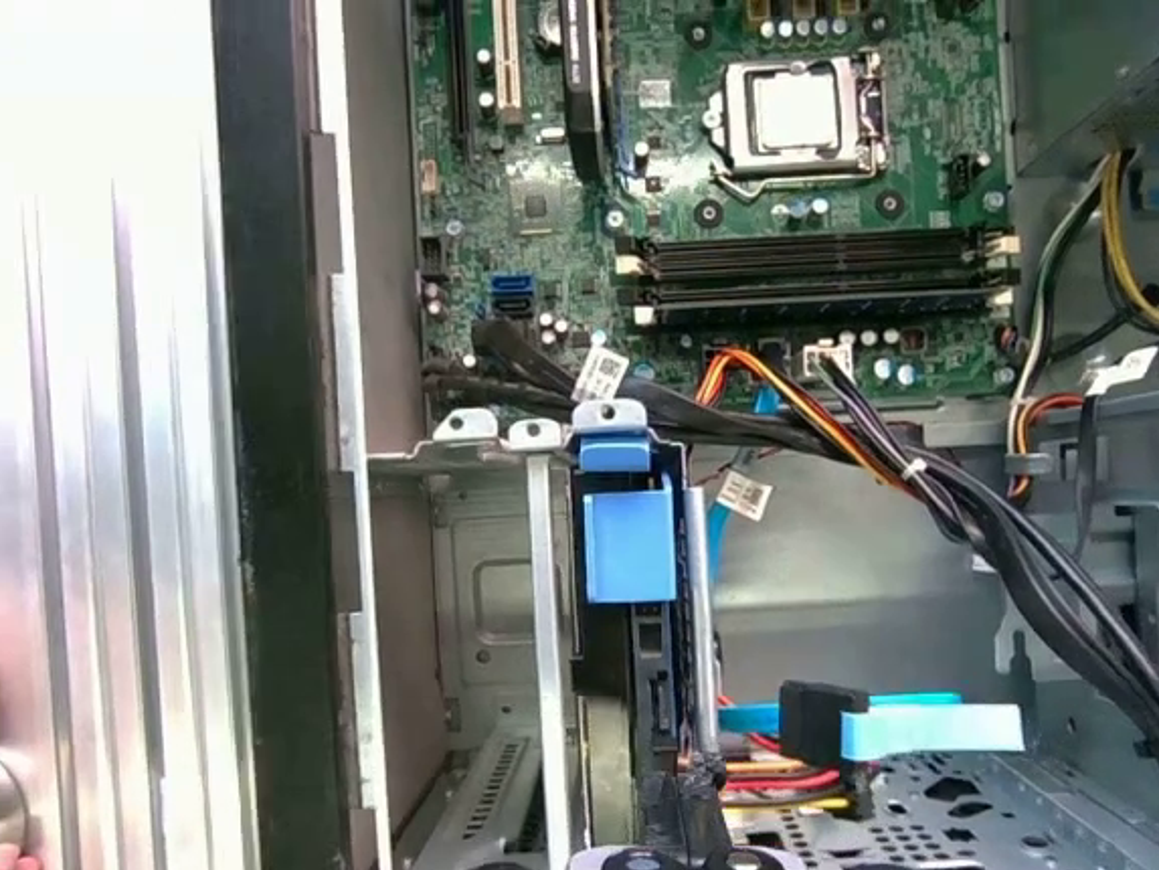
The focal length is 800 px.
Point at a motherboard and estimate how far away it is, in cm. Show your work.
Position in the image: (662, 183)
Opposite edges: (417, 202), (1008, 202)
Apparent size = 1008 - 417 = 591 px
Physical size ≈ 24.3 cm
Distance from the camera = focal length × physical size / apparent size = 800 × 24.3 / 591 = 32.9 cm
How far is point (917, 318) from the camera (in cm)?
32.9
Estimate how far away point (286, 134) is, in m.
0.172
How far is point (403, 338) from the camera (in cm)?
30.0
